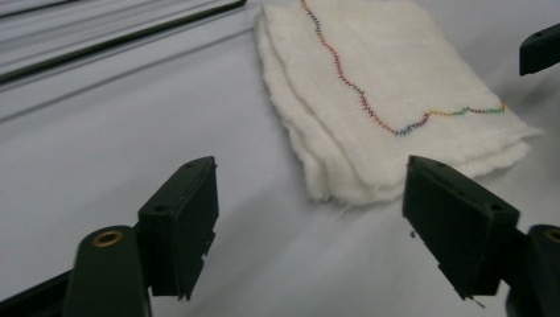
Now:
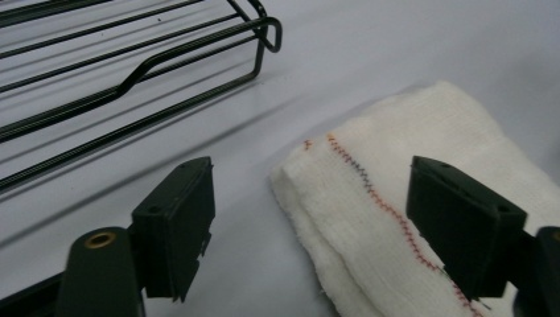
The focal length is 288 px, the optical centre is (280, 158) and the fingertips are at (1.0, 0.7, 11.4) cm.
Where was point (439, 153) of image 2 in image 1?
[387, 39]
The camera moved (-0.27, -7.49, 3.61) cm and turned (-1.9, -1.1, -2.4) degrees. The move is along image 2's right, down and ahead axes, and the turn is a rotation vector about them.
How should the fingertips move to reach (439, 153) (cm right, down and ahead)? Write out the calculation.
Match in image 1: (387, 39)
Lens distortion: small
With the camera's turn undone = (387, 39) rotated by (1.9, 1.1, 2.4) degrees = (400, 32)
Disparity in y = 32 - 153 = -121 px
Pixels from centre = 32 - 158 = -126 px
Depth = (focal length · move down - pixels from centre · move ahead) / disparity = (288 · (-7.49) - (-126) · 3.61) / (-121) = (-2157.12 - (-454.86)) / (-121) = -1702.26 / (-121) = 14.1 cm
Right of the camera = (x - centre x) · depth / focal length = (439 - 280) · 14.1 / 288 = 7.8 cm
Down from the camera = (y - centre y) · depth / focal length = (153 - 158) · 14.1 / 288 = -0.2 cm
From the fingertips = (right, down, depth) - fingertips = (7.8, -0.2, 14.1) - (1.0, 0.7, 11.4) = (6.8, -0.9, 2.7) cm
Between the fingers? no
